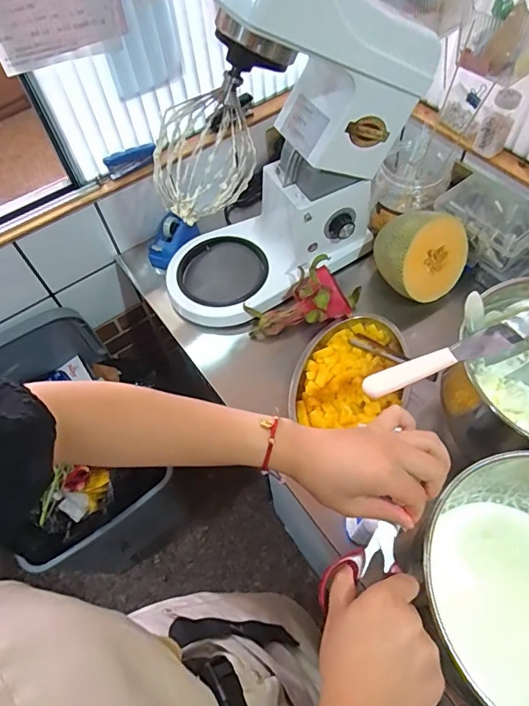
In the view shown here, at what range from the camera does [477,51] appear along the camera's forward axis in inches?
27.09

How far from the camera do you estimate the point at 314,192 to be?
0.746 m

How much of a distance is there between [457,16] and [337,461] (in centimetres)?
73.2

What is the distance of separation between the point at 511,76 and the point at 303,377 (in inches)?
21.65

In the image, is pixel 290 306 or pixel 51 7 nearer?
pixel 51 7

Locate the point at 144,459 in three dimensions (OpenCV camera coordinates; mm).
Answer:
(-105, 92, 416)

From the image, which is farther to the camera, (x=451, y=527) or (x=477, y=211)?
(x=477, y=211)

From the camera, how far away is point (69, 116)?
749 millimetres

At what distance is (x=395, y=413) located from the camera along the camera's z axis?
0.444 metres

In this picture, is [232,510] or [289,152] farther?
[232,510]

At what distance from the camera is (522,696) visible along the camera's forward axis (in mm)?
487

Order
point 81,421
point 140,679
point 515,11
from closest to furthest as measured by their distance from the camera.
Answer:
point 140,679 → point 81,421 → point 515,11

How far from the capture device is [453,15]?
698mm

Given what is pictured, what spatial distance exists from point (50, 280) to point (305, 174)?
515 millimetres

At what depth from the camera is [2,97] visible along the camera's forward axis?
226.6 centimetres

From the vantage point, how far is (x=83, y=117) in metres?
0.766

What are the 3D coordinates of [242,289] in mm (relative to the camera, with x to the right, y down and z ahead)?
(-41, -120, 865)

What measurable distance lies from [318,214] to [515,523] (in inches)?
20.61

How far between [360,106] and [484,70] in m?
0.227

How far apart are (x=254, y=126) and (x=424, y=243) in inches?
17.13

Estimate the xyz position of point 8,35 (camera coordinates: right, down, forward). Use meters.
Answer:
(-0.337, -0.419, 0.595)

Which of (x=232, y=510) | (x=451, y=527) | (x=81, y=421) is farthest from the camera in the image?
(x=232, y=510)

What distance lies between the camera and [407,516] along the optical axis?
0.420m
